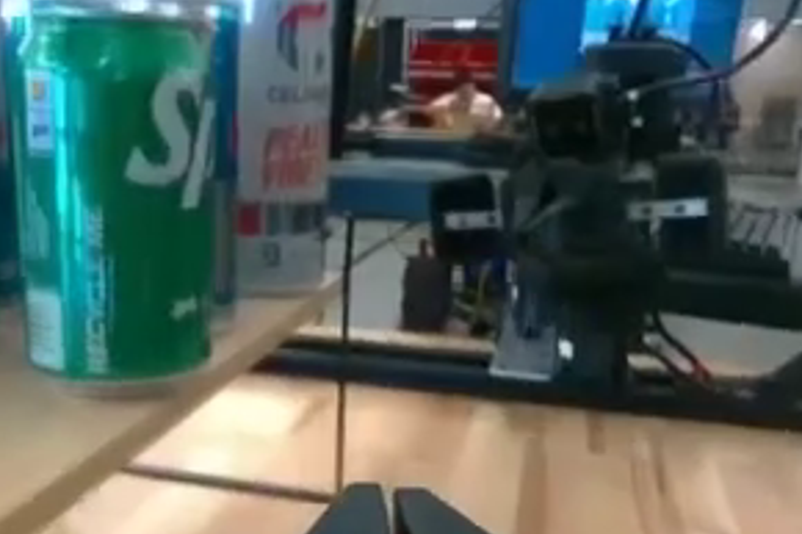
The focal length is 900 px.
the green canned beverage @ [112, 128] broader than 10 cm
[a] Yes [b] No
[b]

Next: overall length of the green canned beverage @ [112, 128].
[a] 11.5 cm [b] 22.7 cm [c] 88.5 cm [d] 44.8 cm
[a]

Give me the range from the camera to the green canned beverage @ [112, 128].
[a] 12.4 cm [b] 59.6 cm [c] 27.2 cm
[c]

